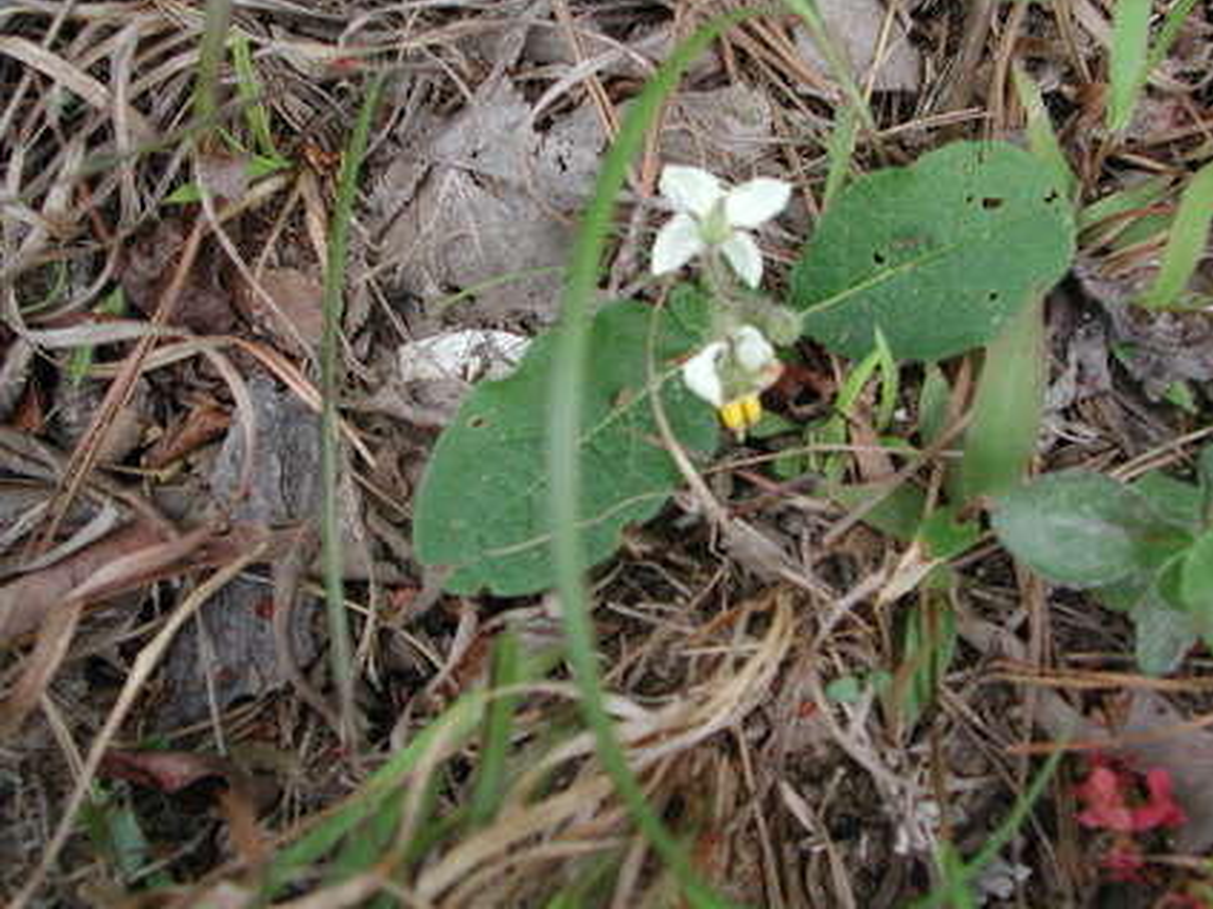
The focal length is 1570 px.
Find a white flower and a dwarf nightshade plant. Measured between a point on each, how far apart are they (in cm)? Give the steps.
White flower: pixel (715, 219), depth ≈ 21.0 cm
Dwarf nightshade plant: pixel (735, 339), depth ≈ 21.1 cm
Offset in the image plane ≈ 1.6 cm
Depth offset = 21.1 − 21.0 = 0.1 cm
Distance = √(offset in the image plane² + depth offset²) = √(1.6² + 0.1²) = 1.6 cm
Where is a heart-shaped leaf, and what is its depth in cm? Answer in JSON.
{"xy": [511, 457], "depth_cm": 22.3}
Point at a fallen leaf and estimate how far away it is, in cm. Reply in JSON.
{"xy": [494, 207], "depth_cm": 24.4}
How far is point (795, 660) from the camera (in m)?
0.22
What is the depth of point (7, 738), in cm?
21.7
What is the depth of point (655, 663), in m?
0.22
